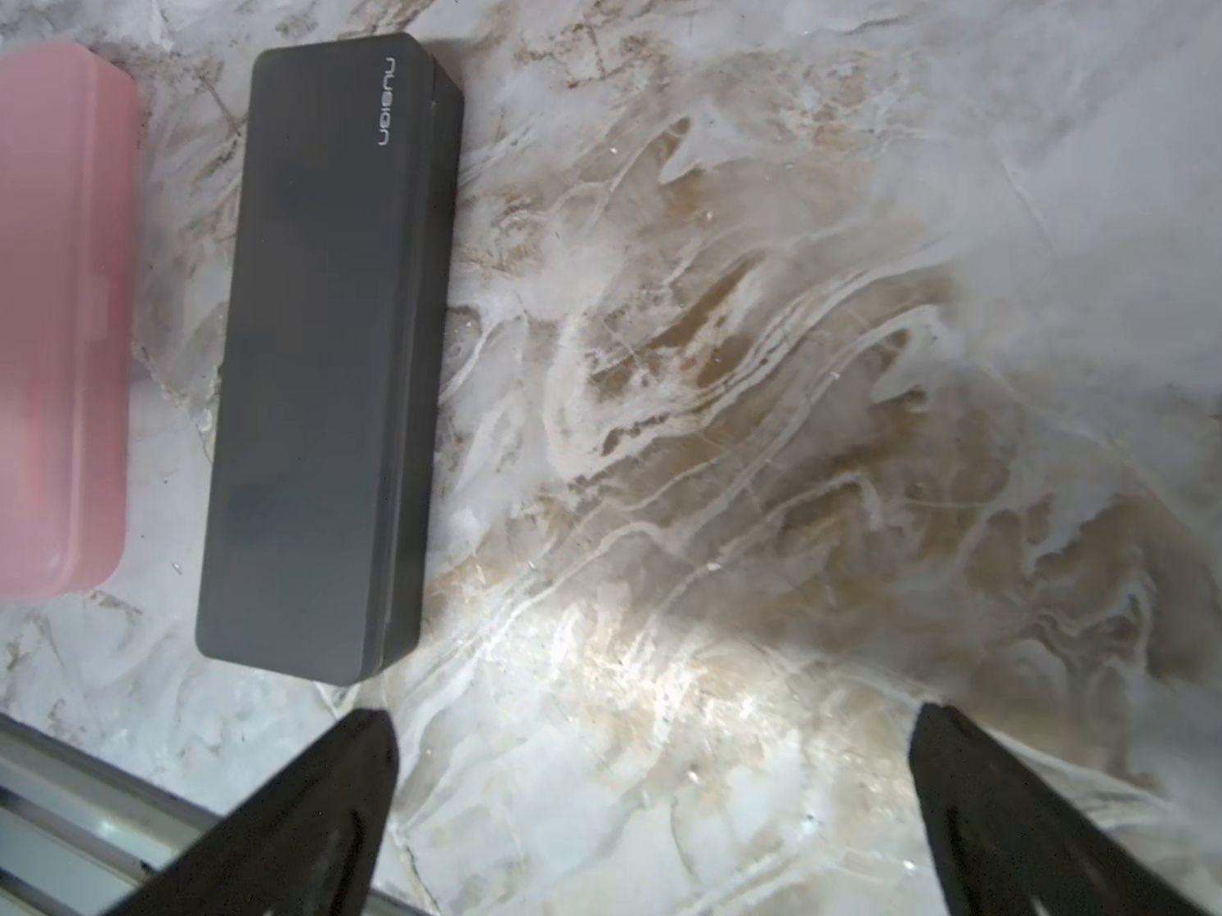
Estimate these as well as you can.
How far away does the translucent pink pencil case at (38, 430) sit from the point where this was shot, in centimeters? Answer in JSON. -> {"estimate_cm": 22}
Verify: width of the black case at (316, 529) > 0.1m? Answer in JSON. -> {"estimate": false}
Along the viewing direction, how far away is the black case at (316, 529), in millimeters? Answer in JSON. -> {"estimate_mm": 178}
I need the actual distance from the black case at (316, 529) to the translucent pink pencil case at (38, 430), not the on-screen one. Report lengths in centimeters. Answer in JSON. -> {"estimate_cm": 14}
